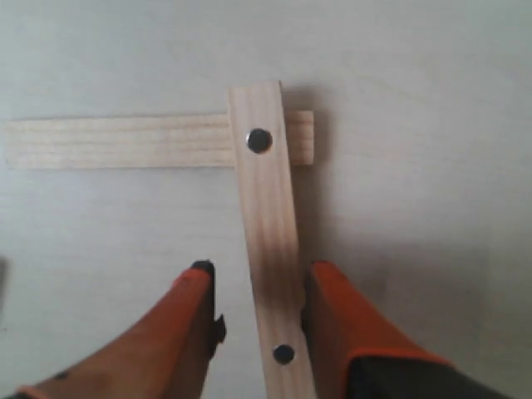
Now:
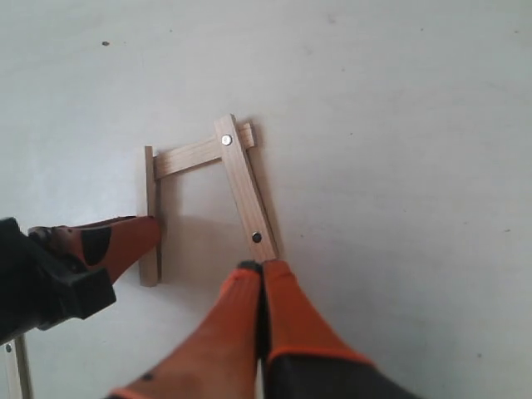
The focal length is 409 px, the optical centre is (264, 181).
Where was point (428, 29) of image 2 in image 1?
out of view
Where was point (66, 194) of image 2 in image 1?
out of view
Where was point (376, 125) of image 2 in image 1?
out of view
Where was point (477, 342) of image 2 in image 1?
out of view
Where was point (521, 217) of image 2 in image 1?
out of view
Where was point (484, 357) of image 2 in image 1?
out of view
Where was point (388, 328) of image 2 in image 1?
out of view
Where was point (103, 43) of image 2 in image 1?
out of view
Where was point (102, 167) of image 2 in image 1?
out of view
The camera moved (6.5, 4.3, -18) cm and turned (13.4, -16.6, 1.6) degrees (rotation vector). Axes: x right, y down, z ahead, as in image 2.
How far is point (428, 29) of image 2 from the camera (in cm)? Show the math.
Match in image 1: out of view, so can't triangulate
Depth ≈ 26.3 cm
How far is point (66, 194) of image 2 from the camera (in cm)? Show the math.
Match in image 1: out of view, so can't triangulate
Depth ≈ 37.9 cm
